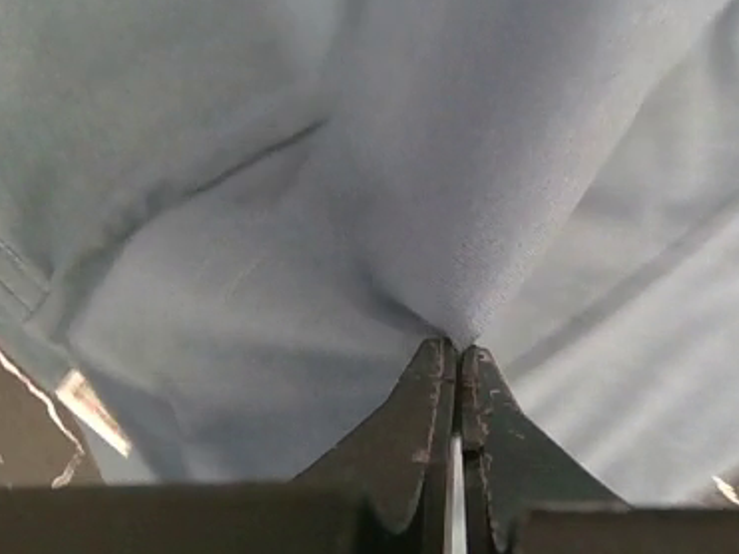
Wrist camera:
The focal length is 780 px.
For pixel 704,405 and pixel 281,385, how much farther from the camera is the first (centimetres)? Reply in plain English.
Roughly 4.0 centimetres farther from the camera.
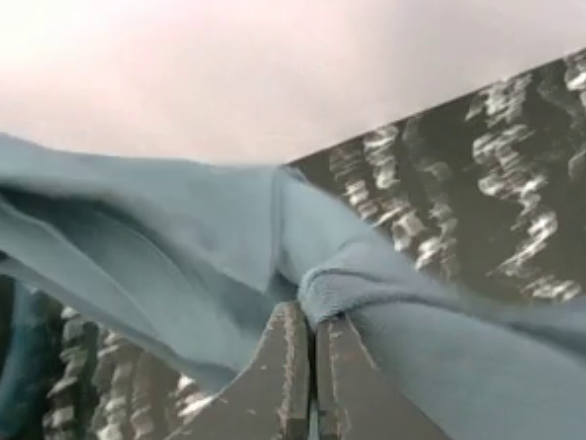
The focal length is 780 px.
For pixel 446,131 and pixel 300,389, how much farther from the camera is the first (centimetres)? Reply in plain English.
Roughly 70.6 centimetres farther from the camera.
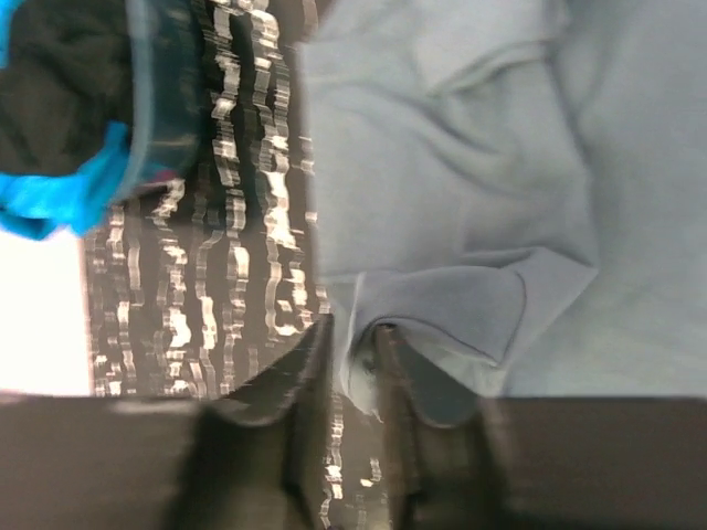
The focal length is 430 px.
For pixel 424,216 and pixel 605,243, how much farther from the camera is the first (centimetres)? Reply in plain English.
Roughly 5.4 centimetres farther from the camera.
